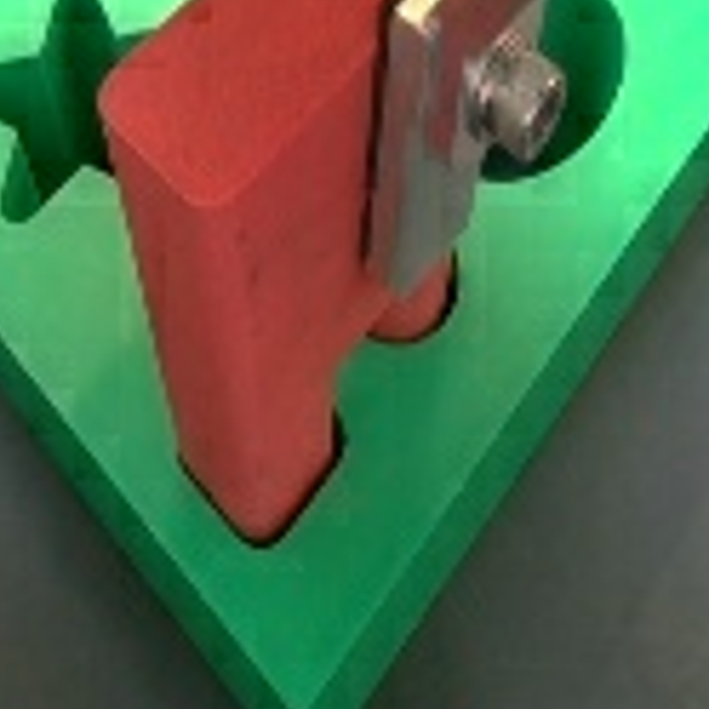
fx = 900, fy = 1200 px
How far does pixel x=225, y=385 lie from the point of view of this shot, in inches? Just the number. 5.3
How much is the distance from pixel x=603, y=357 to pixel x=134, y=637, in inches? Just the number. 5.1
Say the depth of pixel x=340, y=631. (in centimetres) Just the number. 15.9
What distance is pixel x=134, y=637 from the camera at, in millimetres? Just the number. 206
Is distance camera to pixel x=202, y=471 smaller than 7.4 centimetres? no
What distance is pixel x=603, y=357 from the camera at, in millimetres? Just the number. 239
